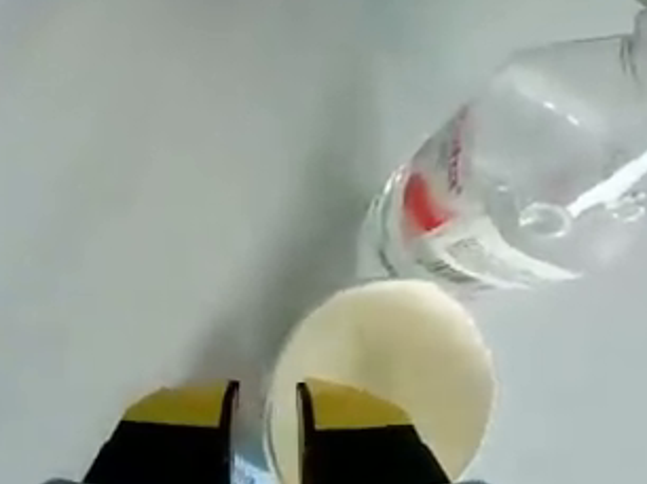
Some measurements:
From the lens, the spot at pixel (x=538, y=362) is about 22 cm away.
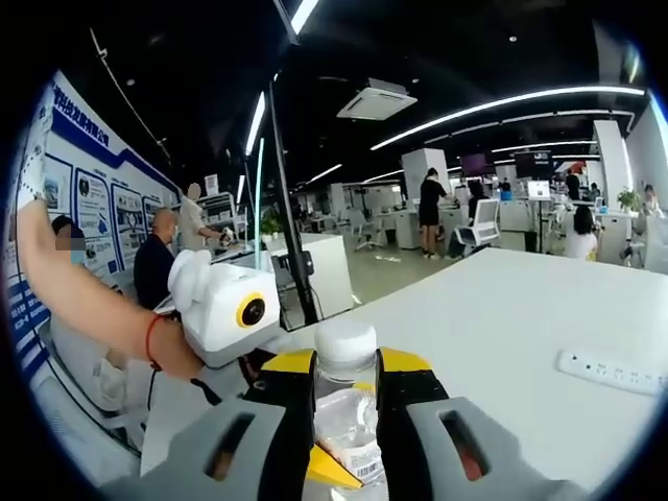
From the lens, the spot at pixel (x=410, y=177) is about 506 cm away.
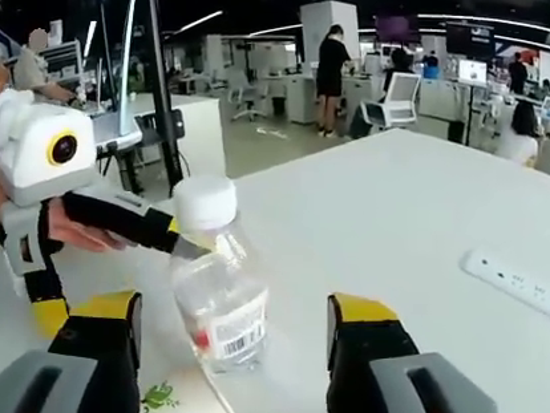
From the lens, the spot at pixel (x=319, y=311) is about 28 cm away.
